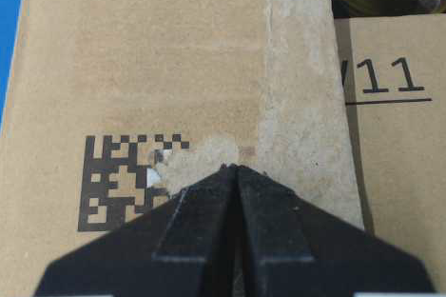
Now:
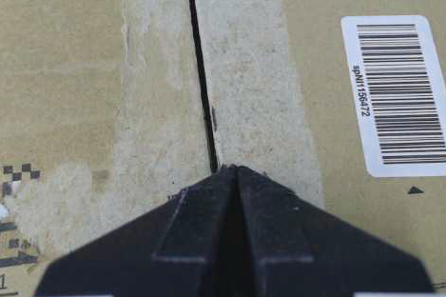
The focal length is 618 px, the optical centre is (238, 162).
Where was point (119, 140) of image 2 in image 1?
[264, 118]
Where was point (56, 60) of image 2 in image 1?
[202, 36]
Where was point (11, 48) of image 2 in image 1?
[160, 21]
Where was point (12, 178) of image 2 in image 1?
[163, 146]
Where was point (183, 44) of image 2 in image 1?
[324, 29]
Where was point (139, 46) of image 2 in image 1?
[281, 28]
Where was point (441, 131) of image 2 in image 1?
out of view
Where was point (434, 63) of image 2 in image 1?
out of view
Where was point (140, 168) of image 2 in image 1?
[284, 147]
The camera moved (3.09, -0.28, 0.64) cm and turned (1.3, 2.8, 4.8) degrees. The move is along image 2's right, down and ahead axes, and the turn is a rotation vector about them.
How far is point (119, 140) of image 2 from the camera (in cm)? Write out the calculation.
In image 1: (264, 118)
Lens distortion: small
Without the rotation = (264, 118) rotated by (-1.3, -2.8, -4.8) degrees = (231, 131)
Disparity in x = 231 - 119 = 112 px
Pixels from centre = 231 - 238 = -7 px
Depth = (focal length * move right - pixels from centre * move ahead) / disparity = (618 * 3.09 - (-7) * 0.64) / 112 = (1909.62 - (-4.48)) / 112 = 1914.1 / 112 = 17.1 cm
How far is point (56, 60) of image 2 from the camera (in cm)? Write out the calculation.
In image 1: (202, 36)
Lens distortion: small
Without the rotation = (202, 36) rotated by (-1.3, -2.8, -4.8) degrees = (162, 55)
Disparity in x = 162 - 56 = 106 px
Pixels from centre = 162 - 238 = -76 px
Depth = (focal length * move right - pixels from centre * move ahead) / disparity = (618 * 3.09 - (-76) * 0.64) / 106 = (1909.62 - (-48.64)) / 106 = 1958.26 / 106 = 18.5 cm
